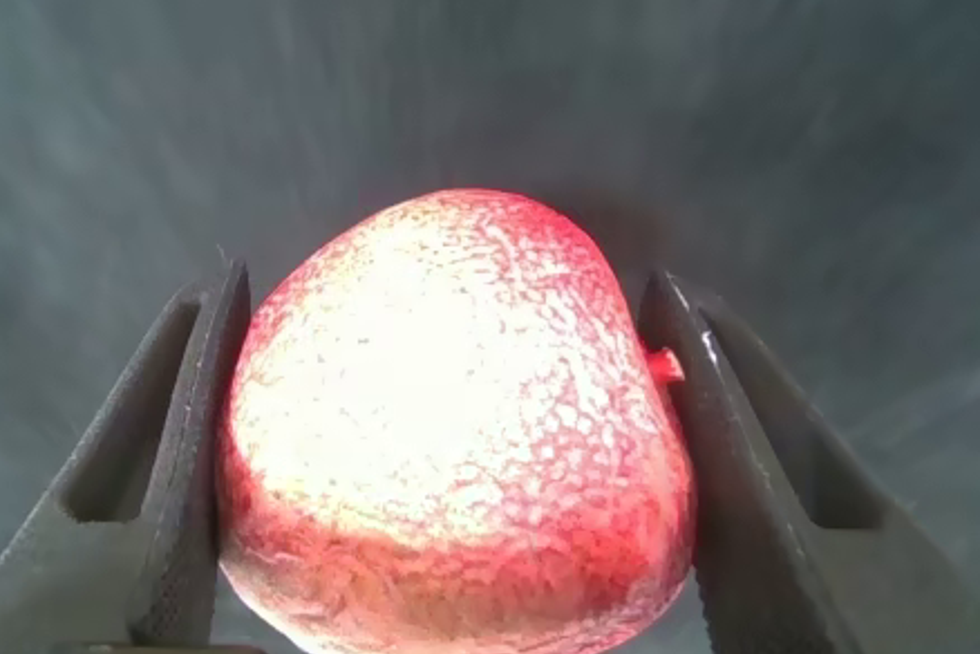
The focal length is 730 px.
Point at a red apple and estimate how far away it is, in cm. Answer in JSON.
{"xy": [455, 482], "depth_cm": 7.9}
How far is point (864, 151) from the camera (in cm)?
14.4
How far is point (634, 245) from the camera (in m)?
0.159
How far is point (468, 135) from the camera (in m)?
0.148
